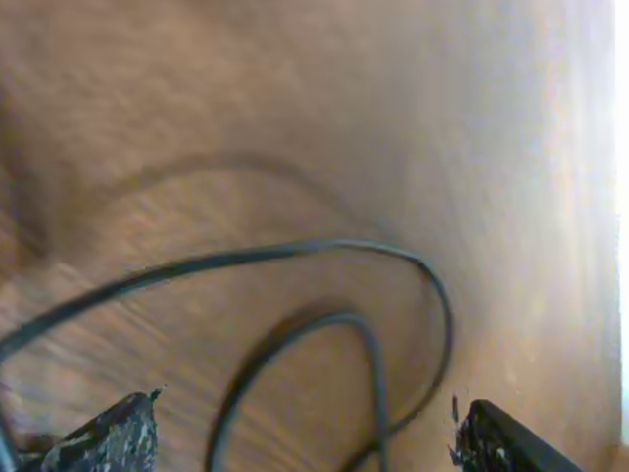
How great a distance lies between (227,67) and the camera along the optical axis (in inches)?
5.26

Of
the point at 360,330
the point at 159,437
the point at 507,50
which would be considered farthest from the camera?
the point at 507,50

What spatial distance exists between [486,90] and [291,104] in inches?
5.10

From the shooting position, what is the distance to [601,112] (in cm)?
38.8

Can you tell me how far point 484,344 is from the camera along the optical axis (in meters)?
0.300

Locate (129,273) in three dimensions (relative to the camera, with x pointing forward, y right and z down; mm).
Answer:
(124, -46, 9)

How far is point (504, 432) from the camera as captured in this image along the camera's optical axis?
79mm

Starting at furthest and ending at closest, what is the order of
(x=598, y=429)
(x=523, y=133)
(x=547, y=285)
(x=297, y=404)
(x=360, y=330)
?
(x=598, y=429), (x=547, y=285), (x=523, y=133), (x=360, y=330), (x=297, y=404)

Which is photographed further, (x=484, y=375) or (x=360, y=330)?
(x=484, y=375)

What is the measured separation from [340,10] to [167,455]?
0.475 ft

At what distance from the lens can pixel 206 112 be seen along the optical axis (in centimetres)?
13.1

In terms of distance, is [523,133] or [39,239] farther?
[523,133]

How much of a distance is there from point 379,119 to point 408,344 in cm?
10.6

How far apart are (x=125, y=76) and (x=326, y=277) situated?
9.6 cm

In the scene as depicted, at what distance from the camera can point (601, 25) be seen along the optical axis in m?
0.348

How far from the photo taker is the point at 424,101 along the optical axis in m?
0.204

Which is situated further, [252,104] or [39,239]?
[252,104]

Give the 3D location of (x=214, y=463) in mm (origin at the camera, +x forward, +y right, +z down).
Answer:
(156, -32, 71)

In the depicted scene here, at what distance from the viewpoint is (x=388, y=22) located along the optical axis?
17.8cm

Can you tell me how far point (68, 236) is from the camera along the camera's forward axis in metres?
0.112

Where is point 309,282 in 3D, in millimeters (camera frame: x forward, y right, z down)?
(173, -2, 16)

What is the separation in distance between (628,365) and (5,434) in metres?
0.799
